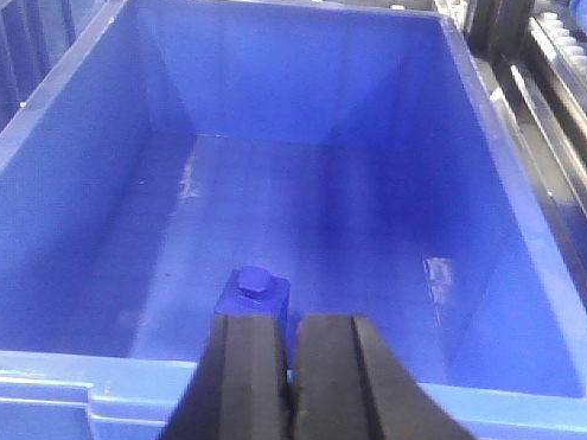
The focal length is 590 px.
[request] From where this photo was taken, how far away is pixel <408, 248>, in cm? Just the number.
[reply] 57.6
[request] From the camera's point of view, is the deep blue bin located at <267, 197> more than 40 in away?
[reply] No.
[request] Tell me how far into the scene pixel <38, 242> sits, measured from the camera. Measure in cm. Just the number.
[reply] 42.2
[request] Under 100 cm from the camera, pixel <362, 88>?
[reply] Yes.
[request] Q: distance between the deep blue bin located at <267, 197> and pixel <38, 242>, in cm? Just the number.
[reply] 25.7
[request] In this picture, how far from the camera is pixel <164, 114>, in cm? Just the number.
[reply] 69.0
